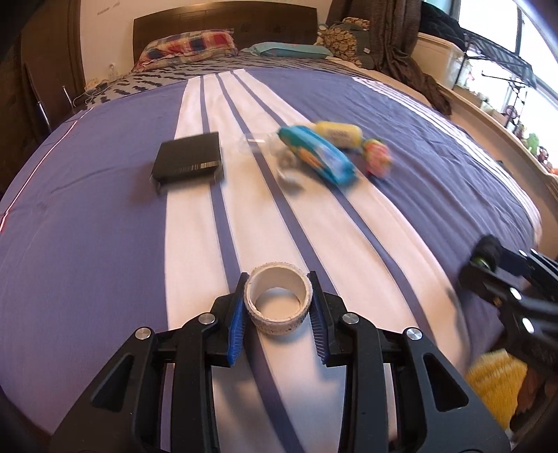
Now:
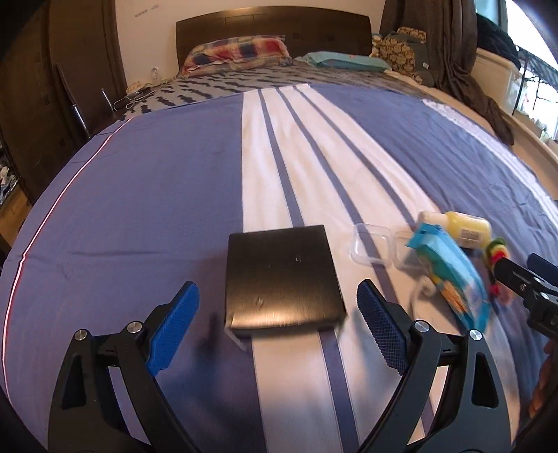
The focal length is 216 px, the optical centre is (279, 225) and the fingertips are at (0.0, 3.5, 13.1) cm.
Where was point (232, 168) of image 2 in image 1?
[170, 123]
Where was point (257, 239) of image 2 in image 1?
[176, 142]
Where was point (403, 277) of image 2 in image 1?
[274, 158]
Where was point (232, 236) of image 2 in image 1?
[162, 144]
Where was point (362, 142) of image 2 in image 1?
[271, 100]
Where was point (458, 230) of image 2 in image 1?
[324, 130]
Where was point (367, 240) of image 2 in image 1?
[253, 144]
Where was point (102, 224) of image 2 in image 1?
[74, 168]
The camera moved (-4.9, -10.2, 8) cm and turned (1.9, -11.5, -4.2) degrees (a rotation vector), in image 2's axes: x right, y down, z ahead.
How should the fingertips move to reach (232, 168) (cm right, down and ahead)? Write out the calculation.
Match in image 1: (170, 123)
Lens distortion: too large to triangulate
Depth by eye ≈ 25.4 cm
Right of the camera ≈ -5.8 cm
Down from the camera ≈ -6.9 cm
From the fingertips = (right, down, depth) − fingertips = (-5.8, -6.9, 25.4) − (0.0, 3.5, 13.1) = (-5.8, -10.4, 12.3) cm
Is that point where the fingertips would close? no
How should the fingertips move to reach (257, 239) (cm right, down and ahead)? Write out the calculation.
Match in image 1: (176, 142)
Lens distortion: too large to triangulate
Depth by eye ≈ 15.2 cm
Right of the camera = (x − centre x) × depth / focal length = (257 − 279) × 15.2 / 216 = -1.5 cm
Down from the camera = (y − centre y) × depth / focal length = (239 − 225) × 15.2 / 216 = 1.0 cm
From the fingertips = (right, down, depth) − fingertips = (-1.5, 1.0, 15.2) − (0.0, 3.5, 13.1) = (-1.5, -2.5, 2.1) cm
Is that point where the fingertips would close? no
